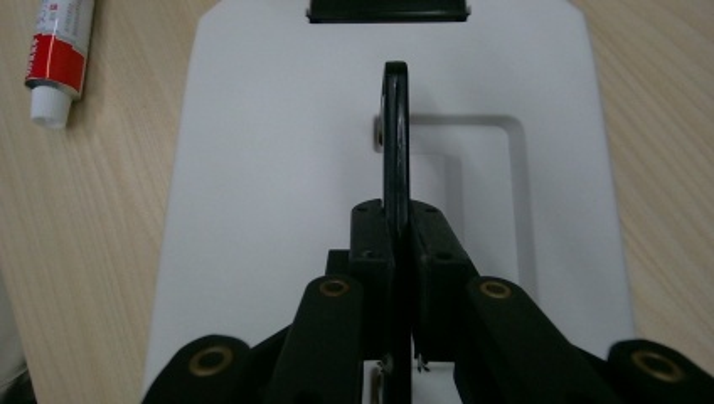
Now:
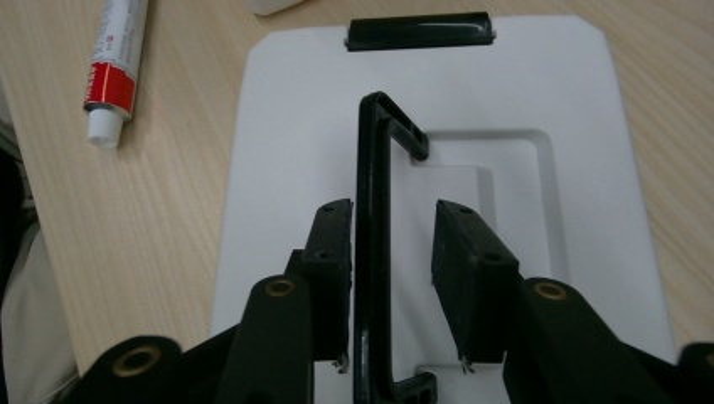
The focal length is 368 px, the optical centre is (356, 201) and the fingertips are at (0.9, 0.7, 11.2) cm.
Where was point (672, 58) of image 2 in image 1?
[649, 48]
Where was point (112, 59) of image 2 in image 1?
[57, 31]
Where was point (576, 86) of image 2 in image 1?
[551, 71]
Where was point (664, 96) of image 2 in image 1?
[638, 88]
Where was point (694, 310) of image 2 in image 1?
[657, 313]
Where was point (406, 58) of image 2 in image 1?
[374, 32]
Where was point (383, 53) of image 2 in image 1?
[348, 26]
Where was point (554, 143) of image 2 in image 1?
[527, 132]
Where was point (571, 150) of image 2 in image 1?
[543, 140]
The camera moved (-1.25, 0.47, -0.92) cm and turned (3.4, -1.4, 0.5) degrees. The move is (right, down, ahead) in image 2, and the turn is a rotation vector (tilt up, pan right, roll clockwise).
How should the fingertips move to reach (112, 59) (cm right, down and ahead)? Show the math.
Same point in image 1: (57, 31)
Lens distortion: small
Without the rotation = (57, 31) rotated by (-3.4, 1.4, -0.5) degrees = (77, 62)
Disparity in x = 77 - 112 = -35 px
Pixels from centre = 77 - 356 = -279 px
Depth = (focal length · move right - pixels from centre · move ahead) / disparity = (368 · (-1.25) - (-279) · (-0.92)) / (-35) = (-460 - 256.68) / (-35) = -716.68 / (-35) = 20.5 cm
Right of the camera ≈ -13.8 cm
Down from the camera ≈ -8.1 cm
Offset = (right, down, depth) - fingertips = (-13.8, -8.1, 20.5) - (0.9, 0.7, 11.2) = (-14.7, -8.8, 9.3) cm
Between the fingers? no
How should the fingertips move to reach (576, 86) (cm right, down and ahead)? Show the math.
Same point in image 1: (551, 71)
Lens distortion: small
Without the rotation = (551, 71) rotated by (-3.4, 1.4, -0.5) degrees = (558, 92)
Disparity in x = 558 - 576 = -18 px
Pixels from centre = 558 - 356 = 202 px
Depth = (focal length · move right - pixels from centre · move ahead) / disparity = (368 · (-1.25) - 202 · (-0.92)) / (-18) = (-460 - (-185.84)) / (-18) = -274.16 / (-18) = 15.2 cm
Right of the camera = (x - centre x) · depth / focal length = (576 - 356) · 15.2 / 368 = 9.1 cm
Down from the camera = (y - centre y) · depth / focal length = (86 - 201) · 15.2 / 368 = -4.8 cm
Offset = (right, down, depth) - fingertips = (9.1, -4.8, 15.2) - (0.9, 0.7, 11.2) = (8.2, -5.5, 4.0) cm
Between the fingers? no
